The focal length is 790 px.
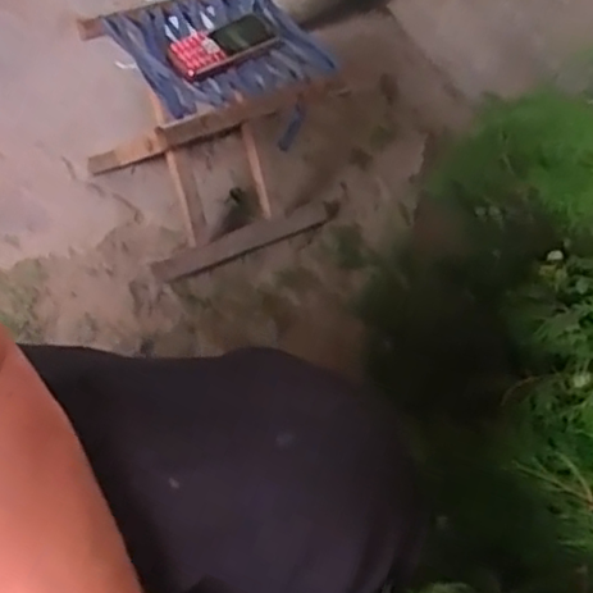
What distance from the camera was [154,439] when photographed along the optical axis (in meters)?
0.328

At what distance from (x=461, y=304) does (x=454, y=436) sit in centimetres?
21.9

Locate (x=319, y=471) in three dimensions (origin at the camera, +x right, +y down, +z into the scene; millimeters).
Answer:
(9, 75, 341)

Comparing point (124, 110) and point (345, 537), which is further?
point (124, 110)

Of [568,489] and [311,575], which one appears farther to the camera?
[568,489]

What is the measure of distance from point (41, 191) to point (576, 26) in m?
0.767

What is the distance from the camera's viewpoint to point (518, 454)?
0.735 m

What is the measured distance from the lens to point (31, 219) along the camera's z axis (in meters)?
0.989

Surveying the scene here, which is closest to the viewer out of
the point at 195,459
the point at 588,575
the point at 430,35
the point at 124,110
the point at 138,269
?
the point at 195,459

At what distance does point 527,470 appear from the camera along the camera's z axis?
72.8 centimetres

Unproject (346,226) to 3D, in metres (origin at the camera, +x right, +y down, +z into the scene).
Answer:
(0.063, -0.093, 1.078)

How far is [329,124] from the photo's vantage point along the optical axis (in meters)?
1.170

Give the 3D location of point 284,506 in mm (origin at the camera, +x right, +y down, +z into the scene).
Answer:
(-6, 91, 343)

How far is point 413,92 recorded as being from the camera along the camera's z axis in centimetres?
126.5

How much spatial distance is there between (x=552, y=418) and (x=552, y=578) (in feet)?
0.443

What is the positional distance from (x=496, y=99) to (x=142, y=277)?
561 mm

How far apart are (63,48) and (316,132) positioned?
1.471 ft

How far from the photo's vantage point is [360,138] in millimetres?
1186

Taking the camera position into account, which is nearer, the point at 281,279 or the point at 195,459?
the point at 195,459

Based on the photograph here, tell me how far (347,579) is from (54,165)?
2.793 feet

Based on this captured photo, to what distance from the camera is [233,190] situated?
41.91 inches

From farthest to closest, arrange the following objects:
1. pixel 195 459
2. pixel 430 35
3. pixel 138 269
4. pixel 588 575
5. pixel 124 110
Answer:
pixel 430 35
pixel 124 110
pixel 138 269
pixel 588 575
pixel 195 459

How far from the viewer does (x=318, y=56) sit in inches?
35.78
